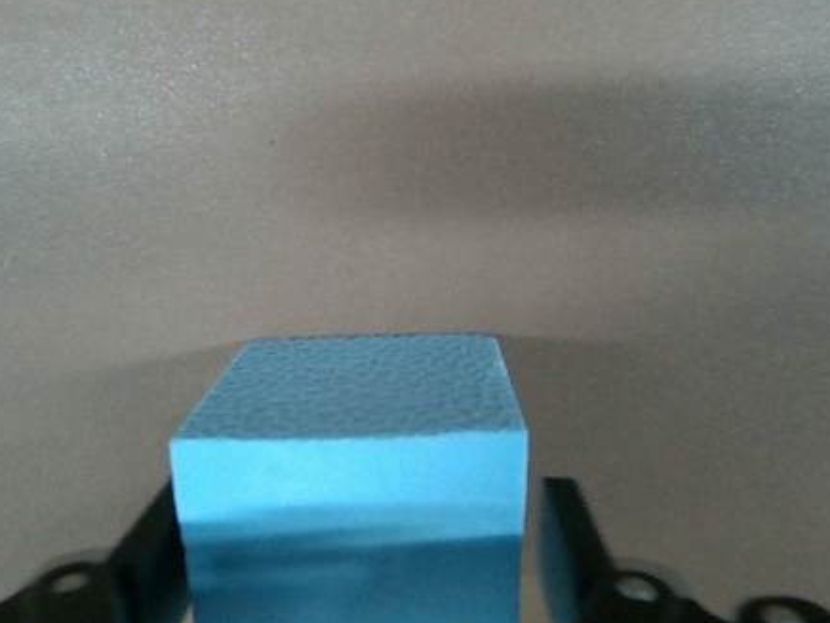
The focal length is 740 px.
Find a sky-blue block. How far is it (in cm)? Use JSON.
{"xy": [349, 467], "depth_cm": 11.3}
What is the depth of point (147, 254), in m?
0.17
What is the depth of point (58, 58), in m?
0.16
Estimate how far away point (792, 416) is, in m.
0.18
